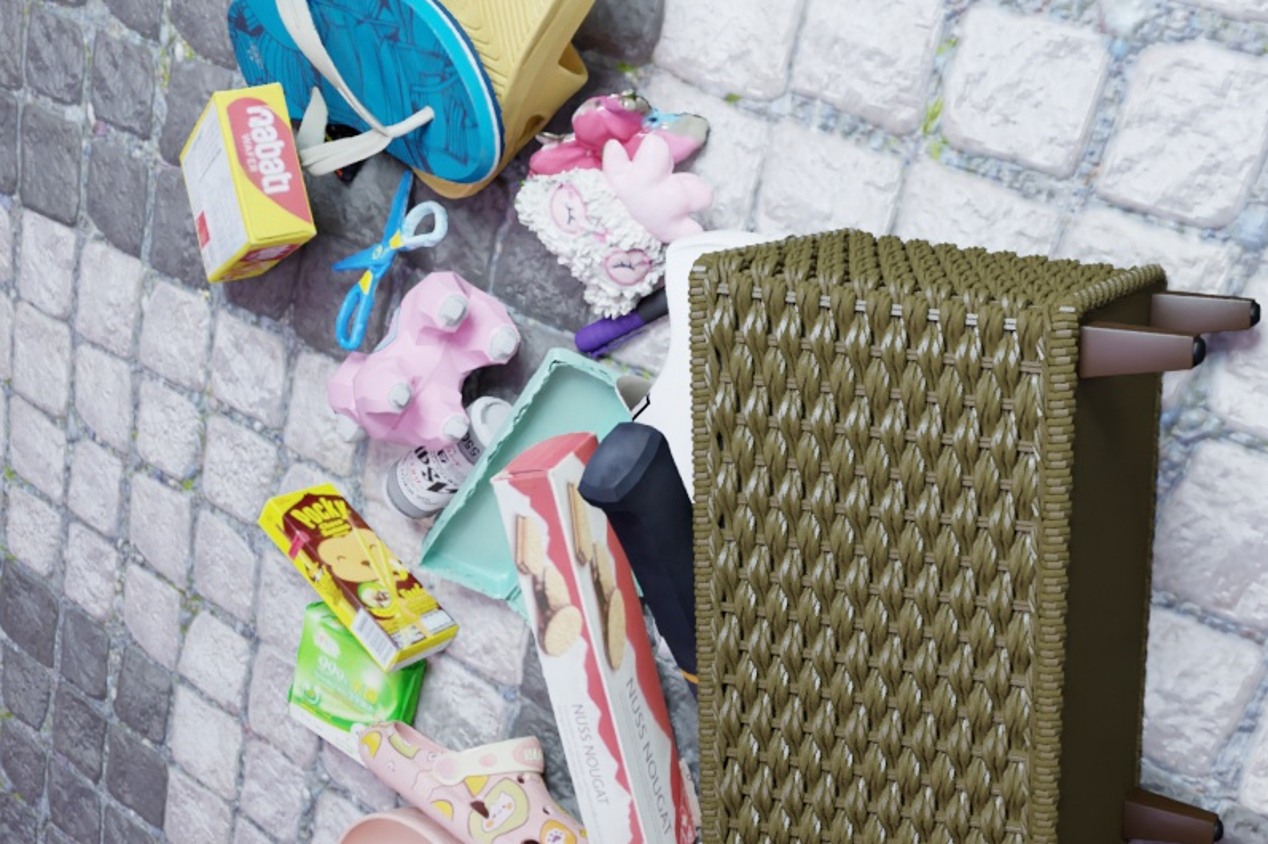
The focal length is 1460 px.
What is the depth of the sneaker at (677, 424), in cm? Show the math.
Edge pixels: (767, 234), (680, 662)
Real size parallel to the image plane ≈ 23.8 cm
Size in the image = √((767 - 680)² + (662 - 234)²) = 437 px
Distance = focal length · real size / size in the image = 1460 · 23.8 / 437 = 79.5 cm
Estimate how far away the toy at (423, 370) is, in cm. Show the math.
Edge pixels: (472, 285), (377, 440)
Real size parallel to the image plane ≈ 11.4 cm
Size in the image = √((472 - 377)² + (440 - 285)²) = 182 px
Distance = focal length · real size / size in the image = 1460 · 11.4 / 182 = 91.5 cm
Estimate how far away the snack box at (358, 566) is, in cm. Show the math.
Edge pixels: (282, 494), (427, 657)
Real size parallel to the image plane ≈ 15.1 cm
Size in the image = √((427 - 282)² + (657 - 494)²) = 218 px
Distance = focal length · real size / size in the image = 1460 · 15.1 / 218 = 101.1 cm
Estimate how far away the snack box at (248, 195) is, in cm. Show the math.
Edge pixels: (218, 91), (259, 275)
Real size parallel to the image plane ≈ 12.2 cm
Size in the image = √((259 - 218)² + (275 - 91)²) = 189 px
Distance = focal length · real size / size in the image = 1460 · 12.2 / 189 = 94.2 cm
